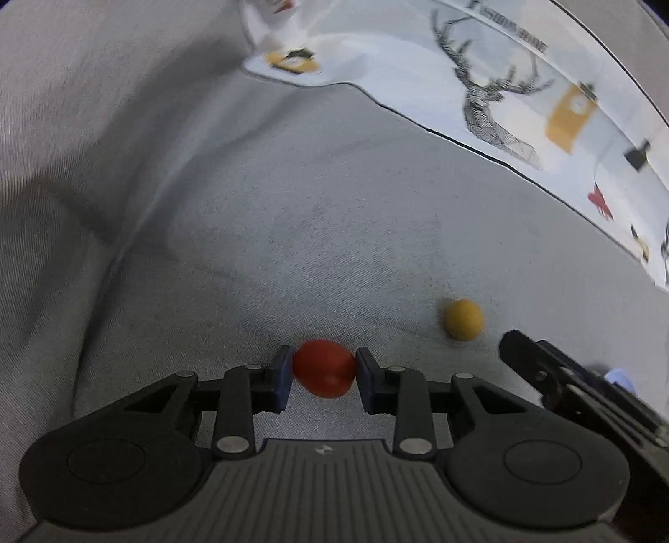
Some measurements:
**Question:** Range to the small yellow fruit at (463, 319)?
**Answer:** 0.195 m

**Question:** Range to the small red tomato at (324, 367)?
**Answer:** 0.140 m

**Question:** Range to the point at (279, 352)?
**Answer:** 0.136 m

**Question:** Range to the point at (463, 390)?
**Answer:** 0.084 m

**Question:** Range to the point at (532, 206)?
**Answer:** 0.282 m

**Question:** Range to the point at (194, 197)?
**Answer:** 0.194 m

